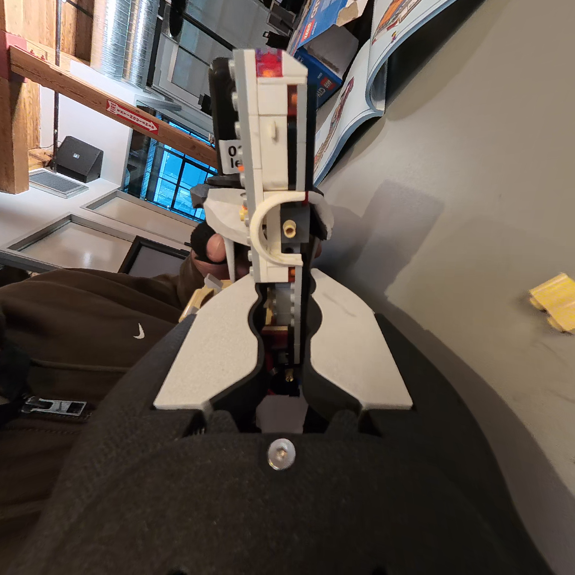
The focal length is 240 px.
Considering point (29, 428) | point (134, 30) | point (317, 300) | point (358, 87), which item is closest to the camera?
point (317, 300)

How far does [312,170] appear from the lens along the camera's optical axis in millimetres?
91

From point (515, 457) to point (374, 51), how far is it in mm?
279

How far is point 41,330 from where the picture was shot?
24.4 centimetres

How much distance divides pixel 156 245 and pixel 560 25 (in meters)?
0.844

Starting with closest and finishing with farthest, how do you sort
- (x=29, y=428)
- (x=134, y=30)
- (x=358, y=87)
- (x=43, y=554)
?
1. (x=43, y=554)
2. (x=29, y=428)
3. (x=358, y=87)
4. (x=134, y=30)

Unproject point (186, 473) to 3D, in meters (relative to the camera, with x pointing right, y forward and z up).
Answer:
(-0.020, 0.047, -0.036)

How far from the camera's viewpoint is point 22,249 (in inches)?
87.82

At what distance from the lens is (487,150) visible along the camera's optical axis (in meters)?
0.119

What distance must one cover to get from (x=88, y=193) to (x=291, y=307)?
437.1 centimetres

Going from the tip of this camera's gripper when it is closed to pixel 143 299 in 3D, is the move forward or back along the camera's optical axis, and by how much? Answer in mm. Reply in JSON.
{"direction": "forward", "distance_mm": 187}

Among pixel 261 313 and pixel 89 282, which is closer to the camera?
pixel 261 313

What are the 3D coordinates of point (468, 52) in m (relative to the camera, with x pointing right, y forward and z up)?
(0.113, 0.150, 0.146)

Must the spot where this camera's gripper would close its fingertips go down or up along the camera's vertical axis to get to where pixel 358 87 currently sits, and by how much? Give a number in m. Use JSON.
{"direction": "up", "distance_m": 0.196}

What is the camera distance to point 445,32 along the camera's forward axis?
177 mm

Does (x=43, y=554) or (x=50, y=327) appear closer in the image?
(x=43, y=554)

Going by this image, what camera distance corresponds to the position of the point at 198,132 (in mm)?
4796

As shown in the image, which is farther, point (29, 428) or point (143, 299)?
point (143, 299)

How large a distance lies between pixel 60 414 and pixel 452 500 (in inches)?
11.03

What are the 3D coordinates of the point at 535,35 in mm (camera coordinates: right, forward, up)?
(118, 115, 120)

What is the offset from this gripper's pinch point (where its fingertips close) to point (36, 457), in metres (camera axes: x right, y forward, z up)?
(-0.186, 0.036, -0.135)

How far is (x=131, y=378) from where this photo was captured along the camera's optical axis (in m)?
0.070

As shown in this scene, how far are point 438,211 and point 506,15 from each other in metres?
0.115

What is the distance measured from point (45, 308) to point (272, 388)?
290 mm

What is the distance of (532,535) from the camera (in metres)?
0.069

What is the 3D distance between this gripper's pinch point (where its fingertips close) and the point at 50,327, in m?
0.268

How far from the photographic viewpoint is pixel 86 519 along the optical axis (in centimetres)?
4.2
